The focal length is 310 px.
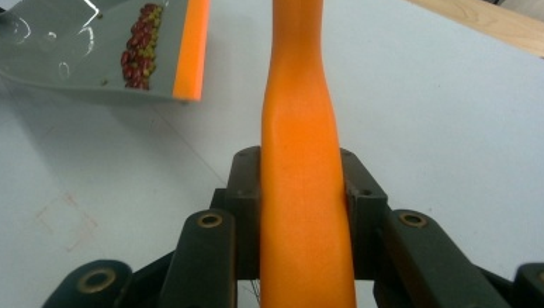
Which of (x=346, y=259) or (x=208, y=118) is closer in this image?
(x=346, y=259)

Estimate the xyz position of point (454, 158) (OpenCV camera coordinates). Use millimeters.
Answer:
(136, 3, 230)

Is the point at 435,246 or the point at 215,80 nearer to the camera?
the point at 435,246

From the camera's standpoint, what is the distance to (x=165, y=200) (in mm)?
216

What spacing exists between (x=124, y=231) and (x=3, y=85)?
220 millimetres

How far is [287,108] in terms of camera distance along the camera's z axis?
0.10 m

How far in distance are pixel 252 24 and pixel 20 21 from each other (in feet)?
0.68

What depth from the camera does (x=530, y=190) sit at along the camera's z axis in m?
0.21

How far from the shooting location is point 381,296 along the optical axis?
2.95 inches

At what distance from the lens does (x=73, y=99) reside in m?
0.28

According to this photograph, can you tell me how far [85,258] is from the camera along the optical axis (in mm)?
195

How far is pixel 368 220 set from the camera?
77 mm

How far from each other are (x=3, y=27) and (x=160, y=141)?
15.2 centimetres

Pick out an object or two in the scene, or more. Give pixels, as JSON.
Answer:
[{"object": "beans", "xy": [138, 48]}]

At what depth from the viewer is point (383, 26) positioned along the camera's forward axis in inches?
12.81

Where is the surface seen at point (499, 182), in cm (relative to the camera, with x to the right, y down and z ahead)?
(16.0, 2.0, 21.7)

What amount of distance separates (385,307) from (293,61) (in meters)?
0.08

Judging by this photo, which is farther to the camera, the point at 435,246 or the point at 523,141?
the point at 523,141
